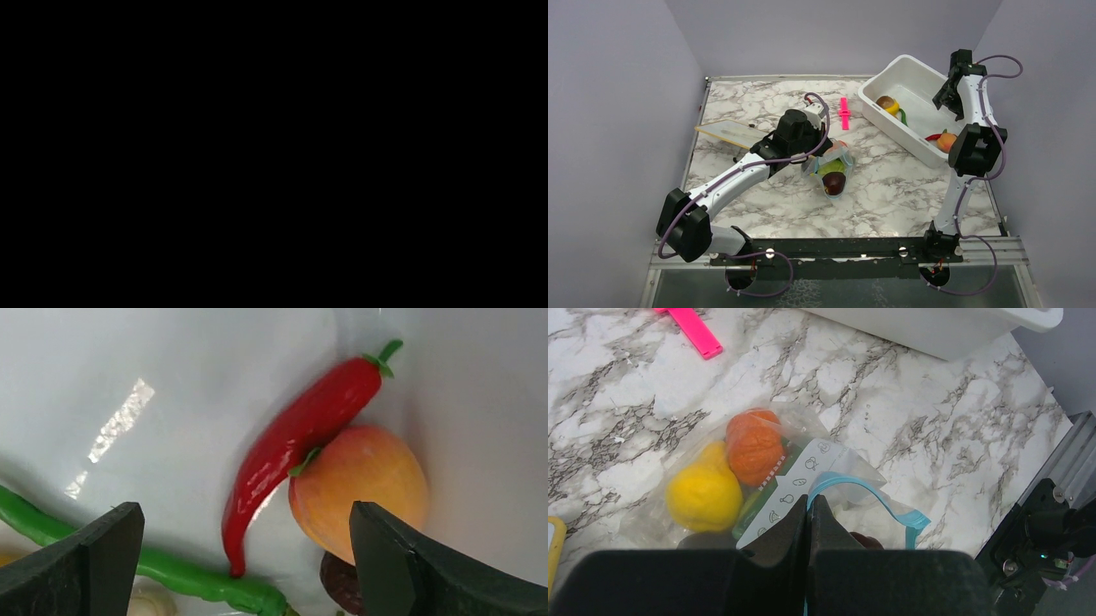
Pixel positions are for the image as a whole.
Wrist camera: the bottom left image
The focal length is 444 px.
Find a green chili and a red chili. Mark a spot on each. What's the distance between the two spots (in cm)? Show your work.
Green chili: at (182, 574), depth ≈ 27.3 cm
Red chili: at (301, 428), depth ≈ 24.0 cm
Offset in the image plane ≈ 11.3 cm
Depth offset = 27.3 - 24.0 = 3.3 cm
Distance = √(offset in the image plane² + depth offset²) = √(11.3² + 3.3²) = 11.8 cm
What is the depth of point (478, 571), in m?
0.086
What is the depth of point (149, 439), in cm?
26.4
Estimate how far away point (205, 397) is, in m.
0.257
